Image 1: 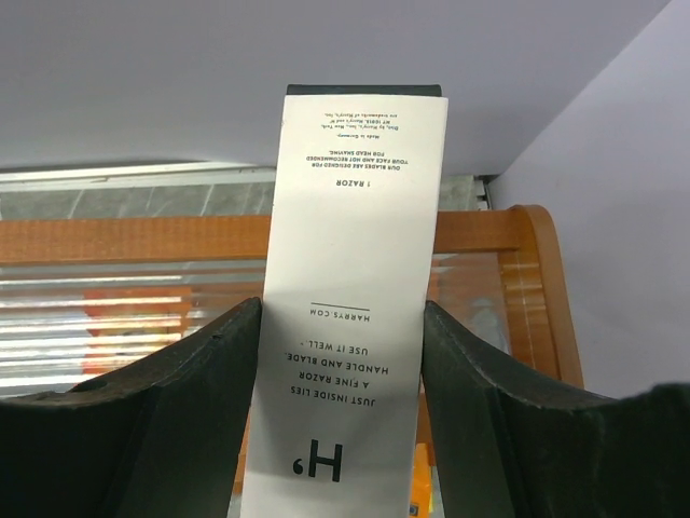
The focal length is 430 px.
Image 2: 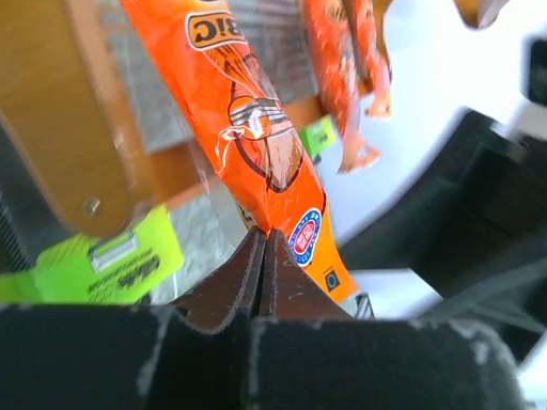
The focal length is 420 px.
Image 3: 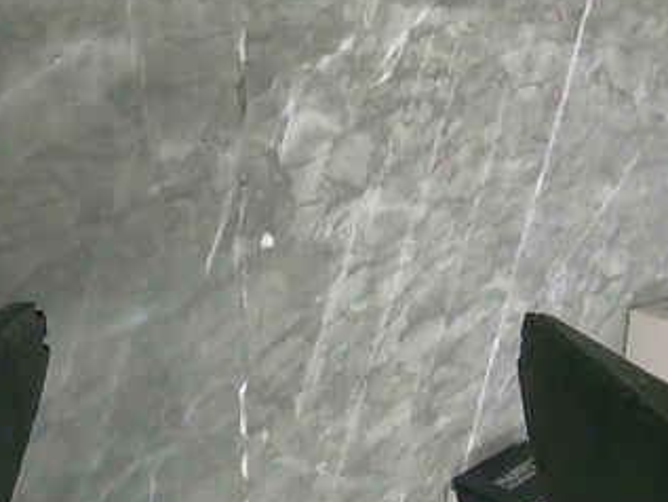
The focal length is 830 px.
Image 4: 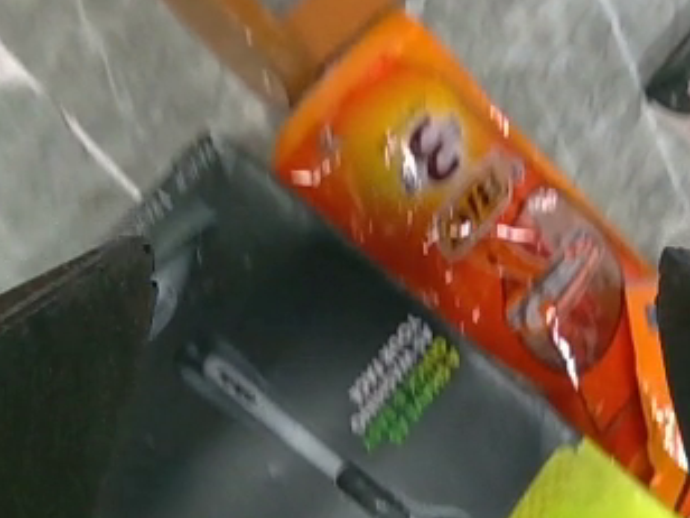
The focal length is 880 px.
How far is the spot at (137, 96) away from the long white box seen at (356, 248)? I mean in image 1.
33.8 cm.
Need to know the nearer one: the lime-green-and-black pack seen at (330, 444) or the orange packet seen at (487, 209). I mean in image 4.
The lime-green-and-black pack.
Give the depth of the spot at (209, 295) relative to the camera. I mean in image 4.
23.7 cm.
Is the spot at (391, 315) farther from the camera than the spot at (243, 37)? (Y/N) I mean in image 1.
N.
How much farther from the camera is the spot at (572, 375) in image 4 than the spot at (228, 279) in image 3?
5.0 cm.
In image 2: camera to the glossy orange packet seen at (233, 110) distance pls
13.6 cm.
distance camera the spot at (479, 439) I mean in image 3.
34.9 cm.
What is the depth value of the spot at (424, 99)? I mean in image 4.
28.6 cm.
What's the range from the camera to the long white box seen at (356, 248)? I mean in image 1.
13.7 cm.
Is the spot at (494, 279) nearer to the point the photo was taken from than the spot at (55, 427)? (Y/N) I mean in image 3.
N.
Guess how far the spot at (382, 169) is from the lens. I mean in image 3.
27.5 cm.
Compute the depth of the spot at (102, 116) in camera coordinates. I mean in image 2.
12.5 cm.
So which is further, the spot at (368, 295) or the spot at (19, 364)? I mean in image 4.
The spot at (368, 295).
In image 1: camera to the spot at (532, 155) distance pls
47.3 cm.
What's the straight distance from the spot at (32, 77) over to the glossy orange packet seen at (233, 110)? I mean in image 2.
6.3 cm.
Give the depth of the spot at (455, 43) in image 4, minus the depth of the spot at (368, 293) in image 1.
17.8 cm.
